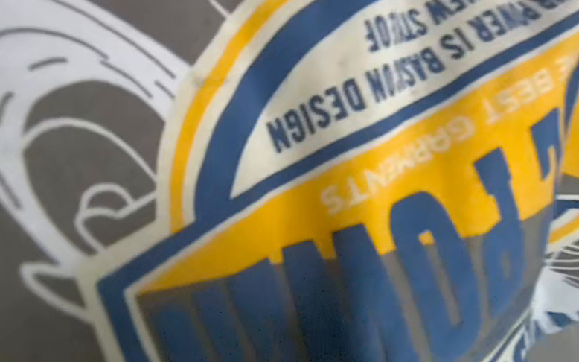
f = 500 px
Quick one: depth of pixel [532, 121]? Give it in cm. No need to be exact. 10 cm
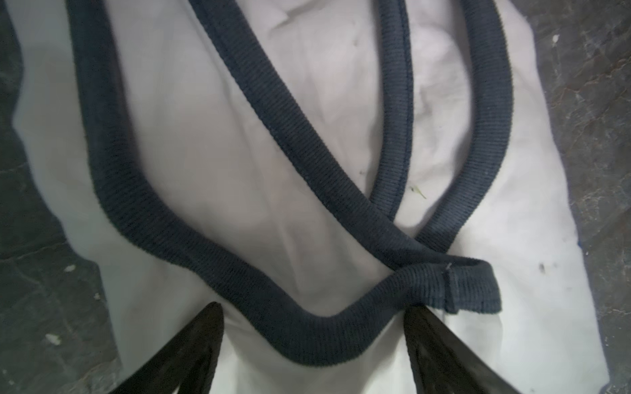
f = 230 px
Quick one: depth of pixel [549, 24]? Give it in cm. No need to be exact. 12 cm
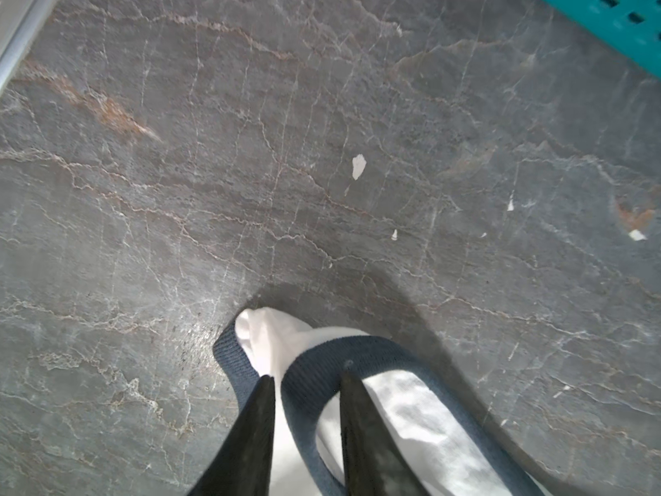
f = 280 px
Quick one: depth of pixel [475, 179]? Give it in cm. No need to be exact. 13 cm
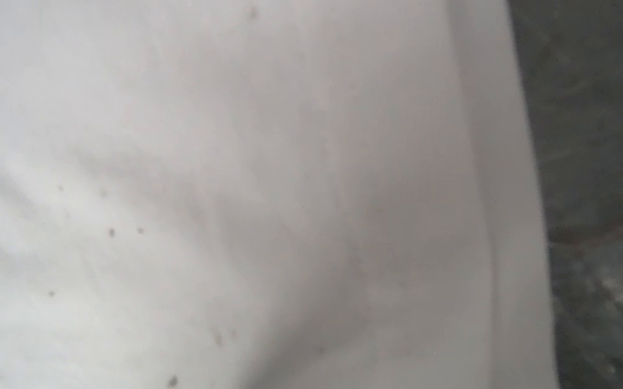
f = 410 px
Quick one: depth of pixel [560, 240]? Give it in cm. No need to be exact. 7 cm
